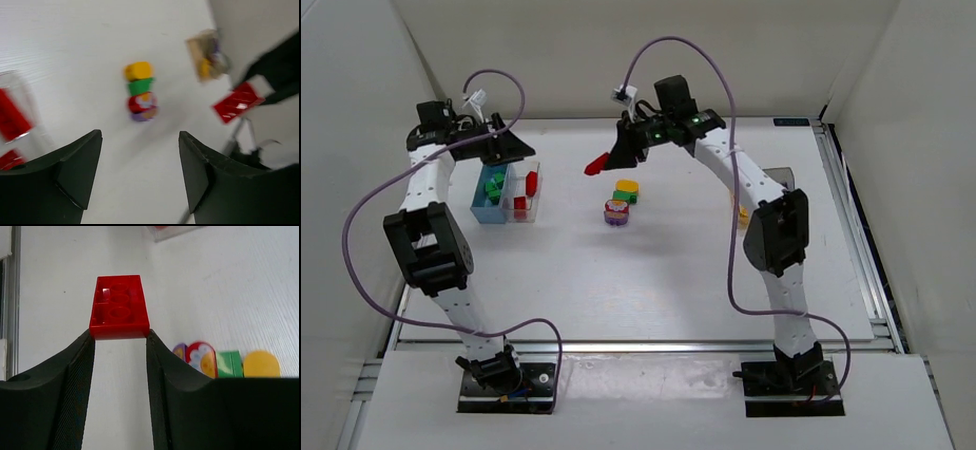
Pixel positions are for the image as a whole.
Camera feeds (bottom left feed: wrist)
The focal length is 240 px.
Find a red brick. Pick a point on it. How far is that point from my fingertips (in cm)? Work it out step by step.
Where the fingertips would meet: pixel (120, 334), depth ≈ 14.9 cm
Red brick: pixel (118, 307), depth ≈ 14.1 cm
Ahead = object depth − fingertip depth = 14.1 − 14.9 = -0.8 cm
Right of the fingertips ≈ -0.1 cm
Down from the fingertips ≈ -1.7 cm
Straight-line distance = √(ahead² + right² + down²) = √((-0.8)² + (-0.1)² + (-1.7)²) = 1.9 cm
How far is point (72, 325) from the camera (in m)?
0.446
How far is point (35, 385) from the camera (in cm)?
6.3
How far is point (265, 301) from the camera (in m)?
0.328
